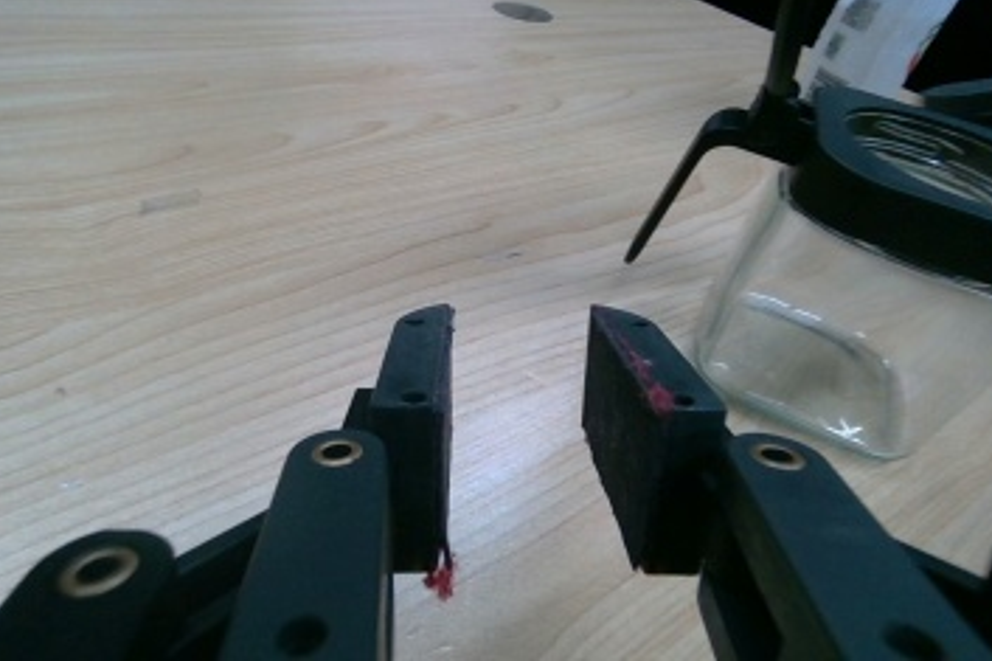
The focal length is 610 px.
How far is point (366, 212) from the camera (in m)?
0.245
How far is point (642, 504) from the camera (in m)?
0.080
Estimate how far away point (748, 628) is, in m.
0.064
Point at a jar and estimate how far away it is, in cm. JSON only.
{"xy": [883, 296], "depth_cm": 15.6}
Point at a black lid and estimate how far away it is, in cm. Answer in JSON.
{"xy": [931, 187], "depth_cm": 14.1}
